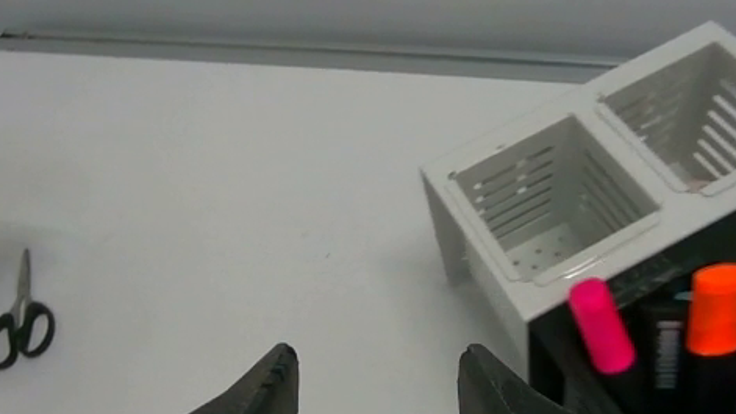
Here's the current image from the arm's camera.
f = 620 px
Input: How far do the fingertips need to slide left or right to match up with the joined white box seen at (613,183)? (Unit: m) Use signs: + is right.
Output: 0.123
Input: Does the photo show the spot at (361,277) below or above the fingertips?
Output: above
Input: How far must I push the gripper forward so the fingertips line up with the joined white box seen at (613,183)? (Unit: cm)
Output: 16.3
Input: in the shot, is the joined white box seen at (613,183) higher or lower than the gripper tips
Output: higher
